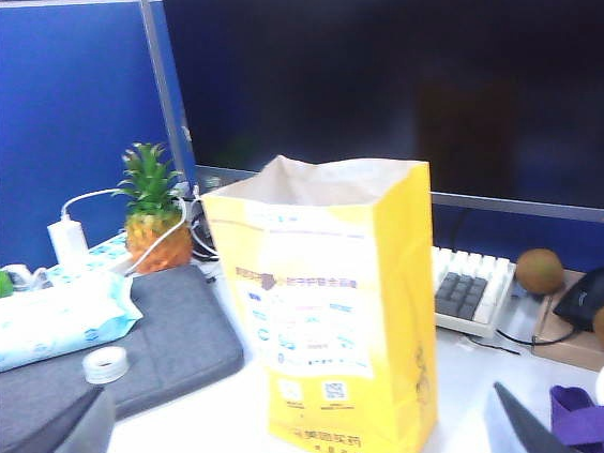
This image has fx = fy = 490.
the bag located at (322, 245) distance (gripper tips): 263 millimetres
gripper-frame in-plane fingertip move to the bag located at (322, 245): 12 millimetres to the left and 133 millimetres down
